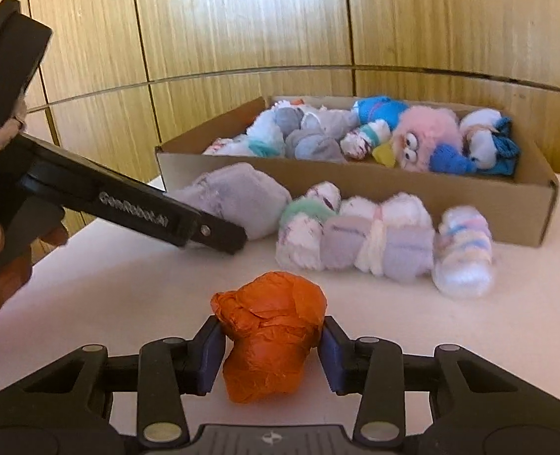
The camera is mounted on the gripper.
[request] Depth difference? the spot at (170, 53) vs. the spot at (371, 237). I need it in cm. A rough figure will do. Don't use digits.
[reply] thirty-one centimetres
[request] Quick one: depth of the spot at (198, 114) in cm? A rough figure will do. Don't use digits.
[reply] fifty-three centimetres
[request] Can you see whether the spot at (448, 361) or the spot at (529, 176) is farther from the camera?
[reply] the spot at (529, 176)
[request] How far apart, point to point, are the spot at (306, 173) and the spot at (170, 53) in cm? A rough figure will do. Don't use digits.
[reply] thirty-seven centimetres
